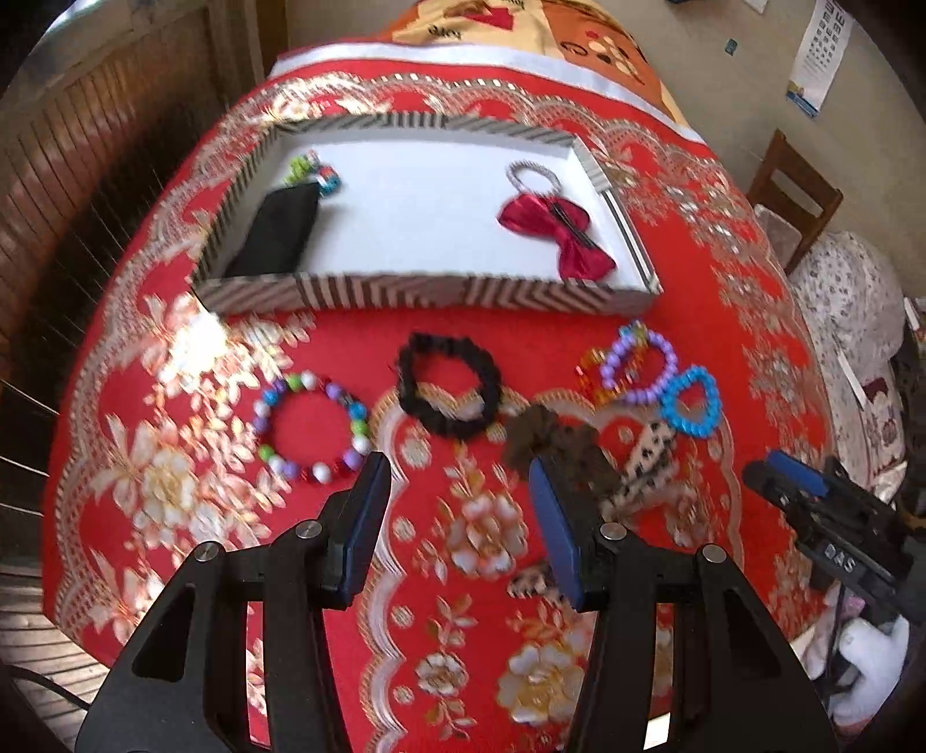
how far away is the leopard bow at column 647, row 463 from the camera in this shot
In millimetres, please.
195 millimetres or so.

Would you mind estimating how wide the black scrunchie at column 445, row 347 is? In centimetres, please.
Just about 6.1 centimetres.

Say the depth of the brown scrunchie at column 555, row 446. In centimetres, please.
The brown scrunchie at column 555, row 446 sits about 19.3 centimetres away.

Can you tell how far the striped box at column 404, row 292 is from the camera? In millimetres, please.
Around 215 millimetres.

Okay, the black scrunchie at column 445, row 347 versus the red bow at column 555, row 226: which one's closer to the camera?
Closer: the black scrunchie

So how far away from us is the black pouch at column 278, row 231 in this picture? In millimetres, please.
I'd estimate 211 millimetres.

